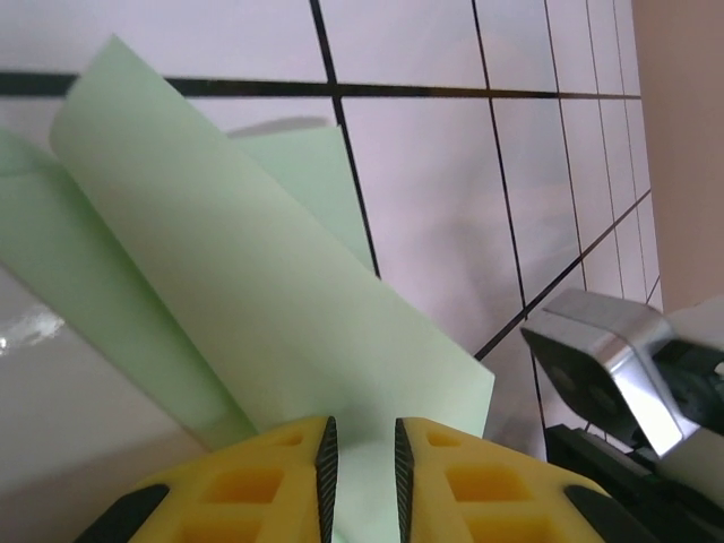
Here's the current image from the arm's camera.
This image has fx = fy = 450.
Where along the depth axis is the point at (208, 112), counting from the camera (mm)? Roughly is fine. -> 92 mm or so.
What is the depth value of the point at (27, 332) (mm)? Roughly is fine. -> It's 67 mm away.
Figure out whether the point at (401, 181) or the point at (345, 519) is nearer the camera. -> It's the point at (345, 519).
